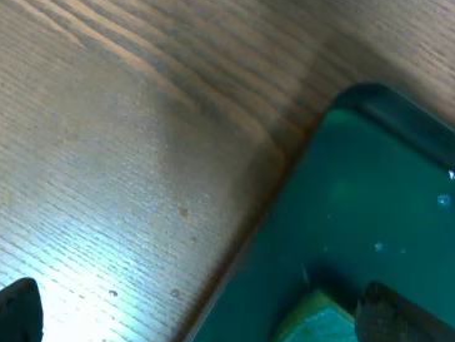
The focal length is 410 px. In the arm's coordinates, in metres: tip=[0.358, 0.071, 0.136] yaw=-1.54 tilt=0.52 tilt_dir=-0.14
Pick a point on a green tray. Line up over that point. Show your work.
Green tray: pixel (404, 212)
Where the gripper would land: (173, 229)
Offset right in the image ≈ 0.142 m
Offset up in the image ≈ 0.012 m
Image right, in the arm's axes = (cos(yaw), sin(yaw)) = (cos(-1.54), sin(-1.54)) = (0.031, -1.000)
Image up, in the arm's axes = (-sin(yaw), cos(yaw)) = (1.000, 0.031)
Move = offset right × image right + offset up × image up = 0.142 × (0.031, -1.000) + 0.012 × (1.000, 0.031) = (0.016, -0.142) m
New position = tip + move = (0.358, 0.071) + (0.016, -0.142) = (0.374, -0.071) m
Length of the move = √(0.016² + (-0.142)²) = 0.143 m
Already lined up (within 0.02 m)? 0.143 ≥ 0.02, so no
